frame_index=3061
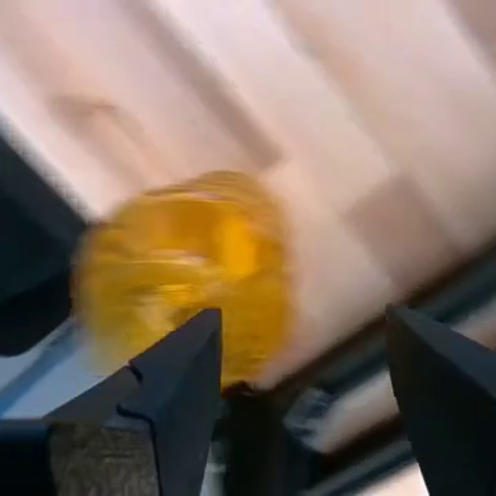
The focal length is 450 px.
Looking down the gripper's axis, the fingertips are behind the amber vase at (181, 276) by 2.9 cm.
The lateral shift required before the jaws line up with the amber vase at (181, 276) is 3.5 cm to the left.
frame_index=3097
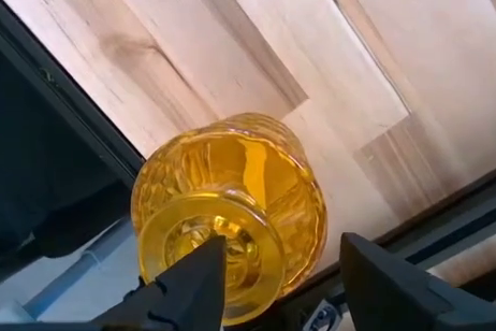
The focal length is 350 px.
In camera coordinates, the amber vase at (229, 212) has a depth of 9.8 cm.
